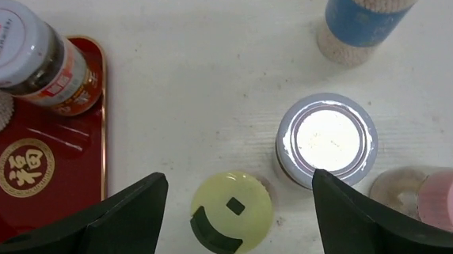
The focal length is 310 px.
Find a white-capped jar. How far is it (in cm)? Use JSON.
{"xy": [40, 68], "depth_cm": 21.8}
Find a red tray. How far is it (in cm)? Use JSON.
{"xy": [63, 147], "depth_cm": 29.3}
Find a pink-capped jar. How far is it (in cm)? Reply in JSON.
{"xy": [451, 199], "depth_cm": 16.9}
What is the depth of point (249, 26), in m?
0.311
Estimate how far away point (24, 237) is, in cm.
7.6
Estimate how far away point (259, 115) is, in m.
0.293
